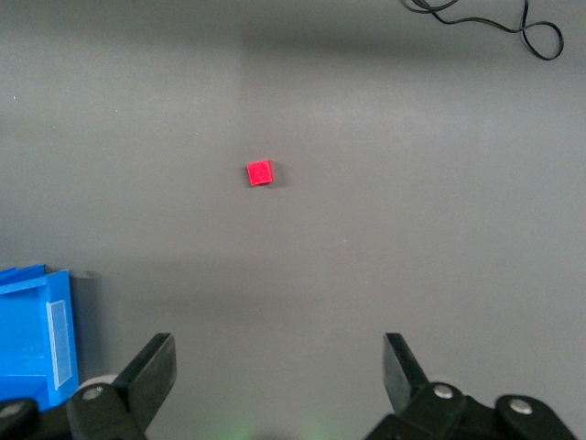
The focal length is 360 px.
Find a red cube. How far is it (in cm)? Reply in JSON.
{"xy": [261, 173], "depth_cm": 58.0}
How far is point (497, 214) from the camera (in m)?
0.612
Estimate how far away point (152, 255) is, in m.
0.646
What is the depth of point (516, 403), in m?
0.097
